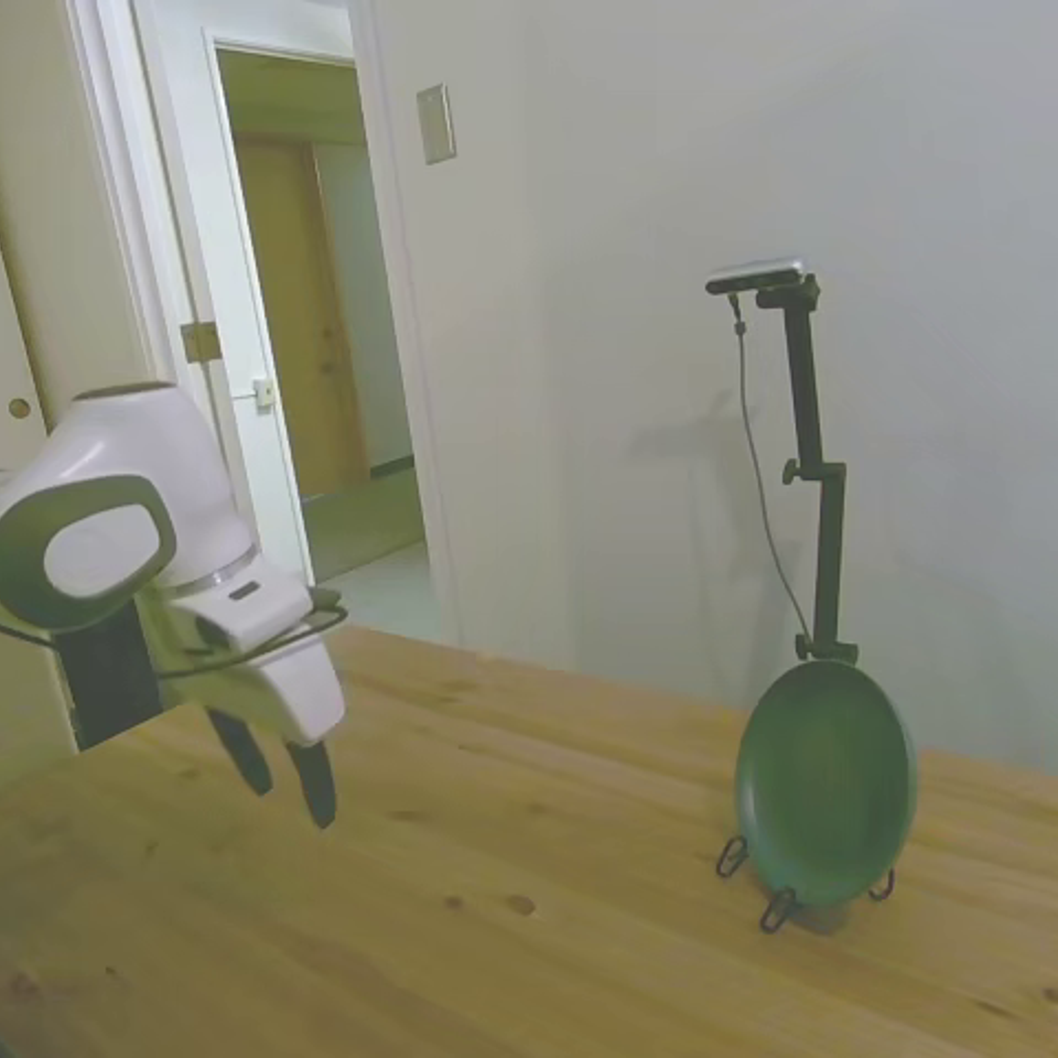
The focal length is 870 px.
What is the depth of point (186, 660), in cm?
67.3
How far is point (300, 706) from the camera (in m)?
0.576
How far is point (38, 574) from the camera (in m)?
0.491
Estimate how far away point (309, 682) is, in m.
0.581
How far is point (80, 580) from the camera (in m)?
0.504
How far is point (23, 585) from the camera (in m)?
0.490
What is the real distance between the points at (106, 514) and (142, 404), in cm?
7.9
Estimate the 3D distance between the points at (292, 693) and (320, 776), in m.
0.109
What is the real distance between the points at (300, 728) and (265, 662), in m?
0.053
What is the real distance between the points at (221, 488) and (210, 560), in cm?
5.0
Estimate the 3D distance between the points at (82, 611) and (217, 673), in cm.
15.0
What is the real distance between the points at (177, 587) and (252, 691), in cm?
9.2
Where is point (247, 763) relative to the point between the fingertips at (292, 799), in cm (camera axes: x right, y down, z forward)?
-3.9, -2.5, 1.4
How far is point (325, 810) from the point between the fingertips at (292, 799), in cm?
4.9
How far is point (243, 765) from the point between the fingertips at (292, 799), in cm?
4.9
